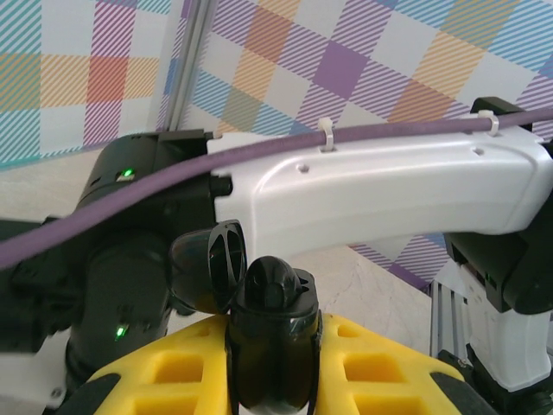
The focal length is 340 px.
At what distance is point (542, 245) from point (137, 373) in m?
0.219

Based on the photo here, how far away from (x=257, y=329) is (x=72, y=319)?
0.147m

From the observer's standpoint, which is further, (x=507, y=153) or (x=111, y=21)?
(x=111, y=21)

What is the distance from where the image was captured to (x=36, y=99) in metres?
0.542

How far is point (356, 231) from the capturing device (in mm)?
173

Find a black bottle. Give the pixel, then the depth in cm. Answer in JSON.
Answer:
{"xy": [270, 367], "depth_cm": 6.8}

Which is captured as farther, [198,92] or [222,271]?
[198,92]

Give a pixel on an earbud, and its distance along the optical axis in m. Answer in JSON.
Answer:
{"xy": [273, 281], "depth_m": 0.071}

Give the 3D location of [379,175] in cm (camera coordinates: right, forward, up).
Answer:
(5.0, 15.6, 1.5)

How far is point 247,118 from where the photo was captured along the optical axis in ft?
2.656

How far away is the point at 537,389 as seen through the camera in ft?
1.200

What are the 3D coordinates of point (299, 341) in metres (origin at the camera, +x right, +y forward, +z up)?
(0.006, 0.069, -0.027)

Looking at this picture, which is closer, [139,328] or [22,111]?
[139,328]

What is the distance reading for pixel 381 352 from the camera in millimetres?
67

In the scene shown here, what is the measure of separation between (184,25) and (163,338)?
82.7cm

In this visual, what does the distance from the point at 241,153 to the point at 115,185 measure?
0.055m

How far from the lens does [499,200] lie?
17.8 cm

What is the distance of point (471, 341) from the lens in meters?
0.396

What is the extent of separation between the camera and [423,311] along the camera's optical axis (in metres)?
0.636
